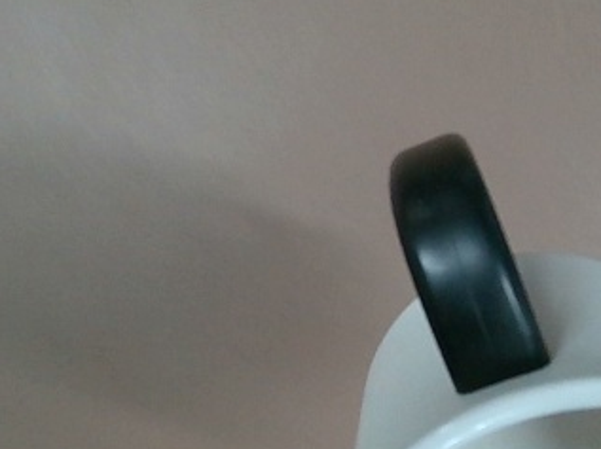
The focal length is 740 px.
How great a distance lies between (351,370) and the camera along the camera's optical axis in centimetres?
38.2

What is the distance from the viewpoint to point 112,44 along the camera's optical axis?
1.317ft

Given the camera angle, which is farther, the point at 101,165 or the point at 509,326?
the point at 101,165

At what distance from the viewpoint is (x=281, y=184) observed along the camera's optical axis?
1.272ft

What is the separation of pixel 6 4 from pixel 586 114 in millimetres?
308

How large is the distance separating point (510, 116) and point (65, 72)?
0.233 m

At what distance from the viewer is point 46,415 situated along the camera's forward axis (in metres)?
0.405

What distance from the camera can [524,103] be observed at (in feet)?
1.211

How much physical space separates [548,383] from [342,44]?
30.3 centimetres

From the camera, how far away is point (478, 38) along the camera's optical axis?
373 millimetres

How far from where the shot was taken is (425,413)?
4.64 inches

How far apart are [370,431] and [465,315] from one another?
0.123 feet

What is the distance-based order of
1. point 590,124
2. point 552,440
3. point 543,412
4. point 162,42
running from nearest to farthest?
1. point 543,412
2. point 552,440
3. point 590,124
4. point 162,42

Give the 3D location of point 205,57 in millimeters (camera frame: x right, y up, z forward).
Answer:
(-48, 86, 394)

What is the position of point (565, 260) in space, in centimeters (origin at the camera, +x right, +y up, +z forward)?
(6.3, -0.8, 16.7)

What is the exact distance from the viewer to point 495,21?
372 mm

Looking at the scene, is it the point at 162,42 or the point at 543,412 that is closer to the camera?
the point at 543,412

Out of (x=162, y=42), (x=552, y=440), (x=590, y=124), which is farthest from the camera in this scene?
(x=162, y=42)

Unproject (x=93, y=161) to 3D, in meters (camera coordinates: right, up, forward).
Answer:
(-0.107, 0.032, 0.402)

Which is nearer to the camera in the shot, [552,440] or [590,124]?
[552,440]

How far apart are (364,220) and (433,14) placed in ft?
0.368

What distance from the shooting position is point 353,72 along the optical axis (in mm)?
382
